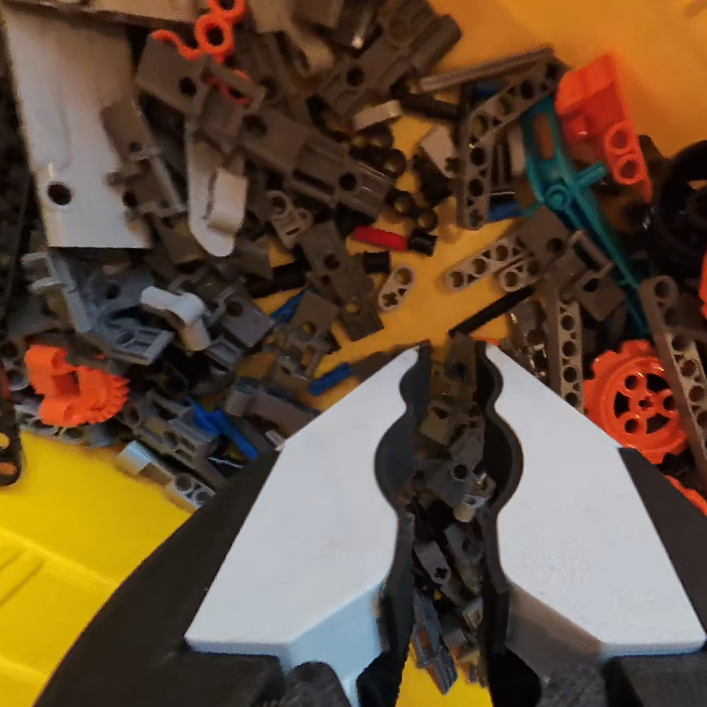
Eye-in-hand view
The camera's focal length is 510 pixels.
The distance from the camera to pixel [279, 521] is 8.3cm.
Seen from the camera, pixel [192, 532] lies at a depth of 8.4cm.
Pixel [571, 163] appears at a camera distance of 14.1cm.
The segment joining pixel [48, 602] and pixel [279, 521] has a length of 9.1cm.
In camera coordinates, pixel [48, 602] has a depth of 13.9cm.
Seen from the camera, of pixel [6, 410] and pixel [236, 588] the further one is pixel [6, 410].
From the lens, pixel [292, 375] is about 16.9cm away.
